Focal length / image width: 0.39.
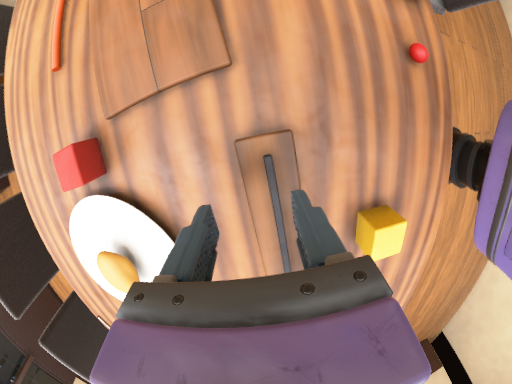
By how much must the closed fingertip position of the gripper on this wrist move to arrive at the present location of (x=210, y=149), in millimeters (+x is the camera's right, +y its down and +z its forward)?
(-46, -62, 53)

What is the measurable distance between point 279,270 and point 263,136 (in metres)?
0.173

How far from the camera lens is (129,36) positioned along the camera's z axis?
0.142 metres

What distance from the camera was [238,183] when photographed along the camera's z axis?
220 mm

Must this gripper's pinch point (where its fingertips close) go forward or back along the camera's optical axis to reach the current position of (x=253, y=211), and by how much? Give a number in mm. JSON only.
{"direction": "forward", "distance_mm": 67}

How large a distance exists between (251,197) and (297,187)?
5.0 cm

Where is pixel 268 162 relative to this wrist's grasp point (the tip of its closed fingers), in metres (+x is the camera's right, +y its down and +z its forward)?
(0.014, -0.045, 0.040)

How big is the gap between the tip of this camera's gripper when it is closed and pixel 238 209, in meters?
0.081

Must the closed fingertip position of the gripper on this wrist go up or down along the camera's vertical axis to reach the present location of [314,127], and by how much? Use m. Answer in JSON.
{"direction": "up", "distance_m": 0.085}

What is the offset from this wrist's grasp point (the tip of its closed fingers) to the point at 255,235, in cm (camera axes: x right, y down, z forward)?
(0.2, 3.8, 9.3)

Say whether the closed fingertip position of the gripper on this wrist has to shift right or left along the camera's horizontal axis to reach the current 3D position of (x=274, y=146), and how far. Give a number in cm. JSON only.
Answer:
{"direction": "right", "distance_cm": 2.1}

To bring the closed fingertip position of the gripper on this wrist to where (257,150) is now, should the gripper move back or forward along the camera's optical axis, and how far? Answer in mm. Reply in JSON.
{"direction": "forward", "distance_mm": 43}

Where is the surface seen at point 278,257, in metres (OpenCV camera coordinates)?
(0.029, 0.084, 0.245)

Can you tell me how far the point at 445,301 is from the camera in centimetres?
173.0

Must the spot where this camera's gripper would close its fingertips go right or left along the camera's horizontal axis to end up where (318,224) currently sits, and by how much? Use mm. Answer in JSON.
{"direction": "right", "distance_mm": 35}

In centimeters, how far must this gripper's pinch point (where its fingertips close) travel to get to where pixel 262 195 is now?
6.3

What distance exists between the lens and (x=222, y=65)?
16.5 centimetres

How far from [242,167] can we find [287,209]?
0.068 metres

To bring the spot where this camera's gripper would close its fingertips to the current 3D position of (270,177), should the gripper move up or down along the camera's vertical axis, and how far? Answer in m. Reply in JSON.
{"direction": "up", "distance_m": 0.031}

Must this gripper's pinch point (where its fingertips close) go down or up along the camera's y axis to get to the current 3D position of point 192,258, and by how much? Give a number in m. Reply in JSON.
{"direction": "down", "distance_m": 0.017}
